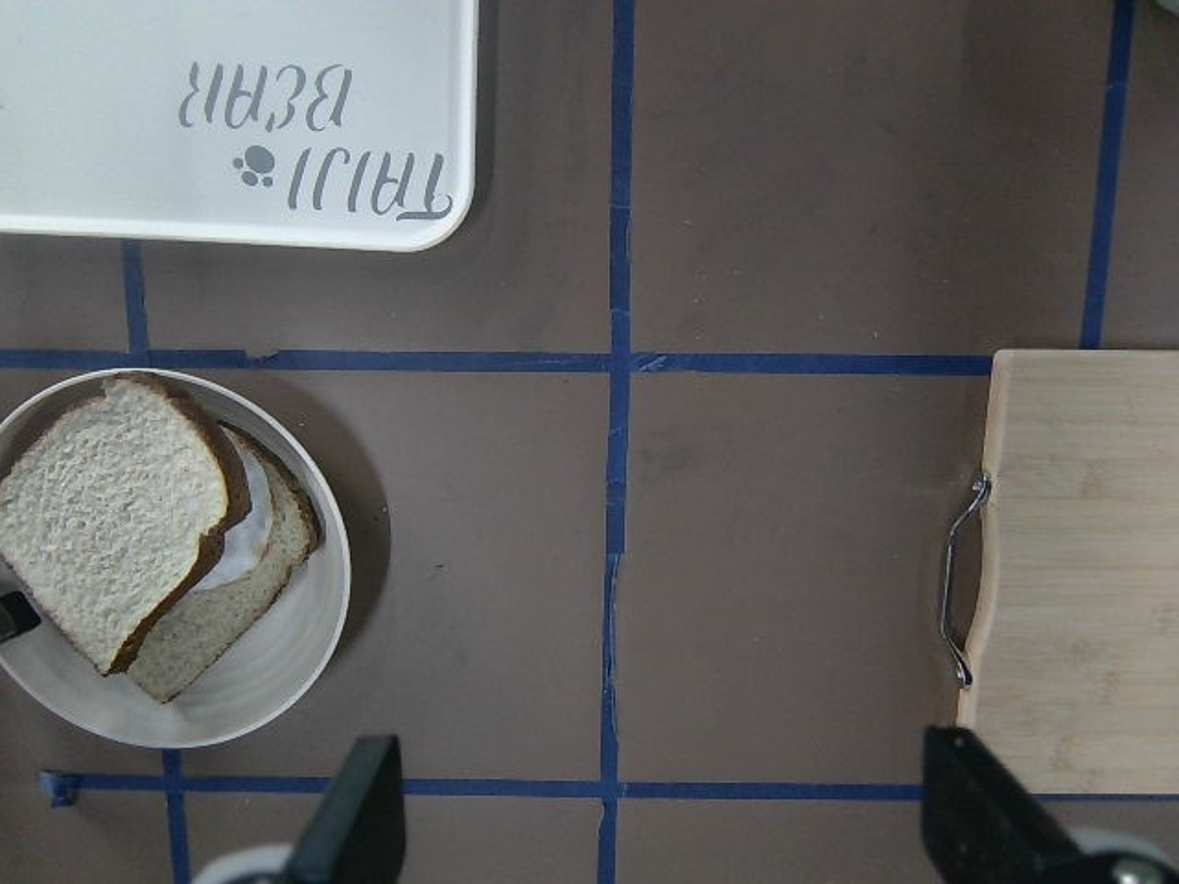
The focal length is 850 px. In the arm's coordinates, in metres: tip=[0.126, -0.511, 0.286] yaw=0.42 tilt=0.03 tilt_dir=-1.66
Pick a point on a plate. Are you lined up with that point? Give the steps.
Plate: at (277, 662)
Where the gripper would land: (626, 486)
Error right in the picture ≈ -0.188 m
Error up in the picture ≈ -0.091 m
Picture right, in the arm's axes = (cos(yaw), sin(yaw)) = (cos(0.42), sin(0.42)) = (0.913, 0.408)
Picture up, in the arm's axes = (-sin(yaw), cos(yaw)) = (-0.408, 0.913)
Move = error right × picture right + error up × picture up = -0.188 × (0.913, 0.408) + (-0.091) × (-0.408, 0.913) = (-0.135, -0.160) m
Goal = tip + move = (0.126, -0.511) + (-0.135, -0.160) = (-0.009, -0.671) m
Distance to move = √((-0.135)² + (-0.160)²) = 0.209 m
Lined up (within 0.02 m)? 0.209 ≥ 0.02, so no
